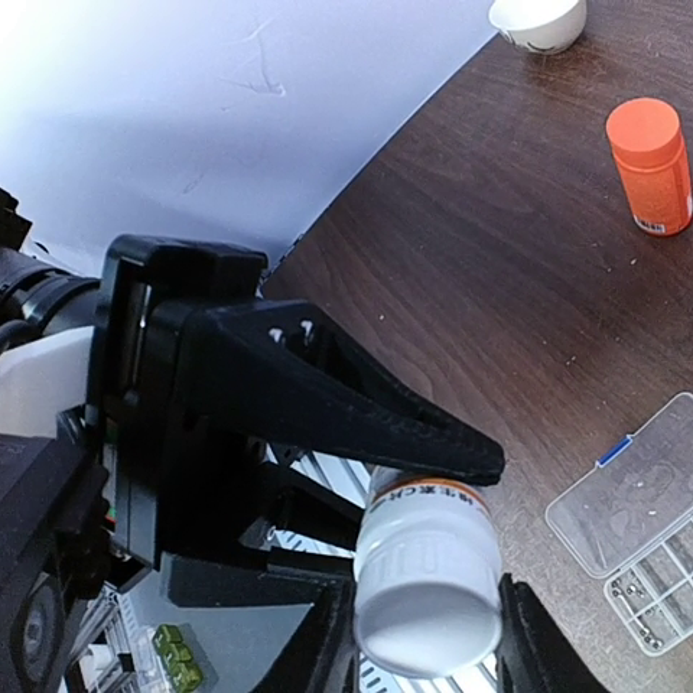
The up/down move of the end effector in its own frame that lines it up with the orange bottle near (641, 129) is 10.4 cm up.
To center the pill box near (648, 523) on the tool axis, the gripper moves 15.4 cm to the right and 14.4 cm down.
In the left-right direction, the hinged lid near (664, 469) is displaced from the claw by 16.7 cm to the right.
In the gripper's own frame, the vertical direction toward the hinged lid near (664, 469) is down.
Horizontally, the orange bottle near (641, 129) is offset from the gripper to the right.
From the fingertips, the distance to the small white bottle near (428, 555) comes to 1.7 cm.
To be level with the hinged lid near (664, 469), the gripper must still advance 17.9 cm.
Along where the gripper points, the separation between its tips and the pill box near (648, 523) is 15.8 cm.
